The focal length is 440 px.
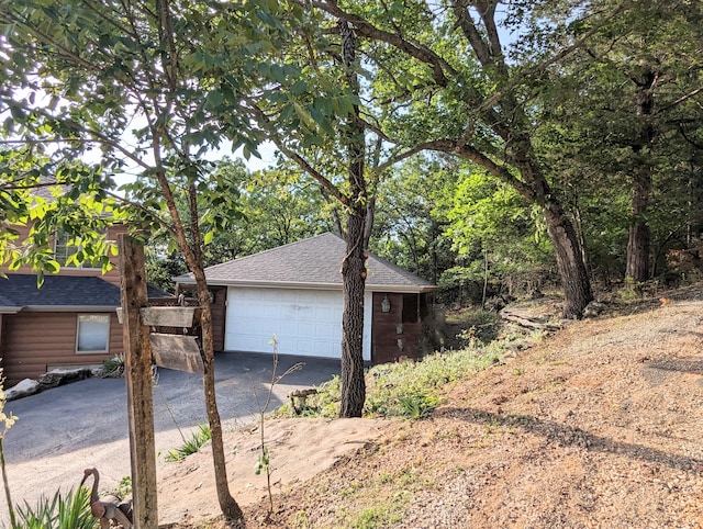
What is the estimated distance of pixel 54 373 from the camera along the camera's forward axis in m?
11.3

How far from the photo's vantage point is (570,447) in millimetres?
3314

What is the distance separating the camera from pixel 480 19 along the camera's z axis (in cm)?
825

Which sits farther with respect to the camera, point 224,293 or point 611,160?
point 224,293

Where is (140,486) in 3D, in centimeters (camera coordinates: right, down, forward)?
(-128, 135, 267)

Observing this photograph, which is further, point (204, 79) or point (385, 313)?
point (385, 313)

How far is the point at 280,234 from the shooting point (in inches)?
1001

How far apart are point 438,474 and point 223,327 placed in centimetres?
1169

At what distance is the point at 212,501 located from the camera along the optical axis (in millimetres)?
3680

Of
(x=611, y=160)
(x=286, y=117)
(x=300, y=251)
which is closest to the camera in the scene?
(x=286, y=117)

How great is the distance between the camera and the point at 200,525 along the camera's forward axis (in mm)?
3201

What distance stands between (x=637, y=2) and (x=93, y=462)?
32.3 feet

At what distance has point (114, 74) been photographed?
2.23 metres

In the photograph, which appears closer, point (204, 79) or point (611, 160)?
point (204, 79)

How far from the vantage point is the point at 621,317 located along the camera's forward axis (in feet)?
25.4

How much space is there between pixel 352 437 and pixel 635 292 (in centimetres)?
805

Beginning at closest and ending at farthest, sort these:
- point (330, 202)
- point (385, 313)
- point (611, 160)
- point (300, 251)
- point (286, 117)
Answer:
point (286, 117)
point (330, 202)
point (611, 160)
point (385, 313)
point (300, 251)

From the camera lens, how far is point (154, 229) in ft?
10.2

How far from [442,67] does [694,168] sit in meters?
6.52

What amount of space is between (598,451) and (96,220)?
3.91m

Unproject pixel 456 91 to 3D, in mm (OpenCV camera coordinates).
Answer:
(1535, -2532, 6441)

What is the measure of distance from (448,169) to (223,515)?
12.7 metres

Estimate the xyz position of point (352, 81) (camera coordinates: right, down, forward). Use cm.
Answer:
(1, -197, 473)
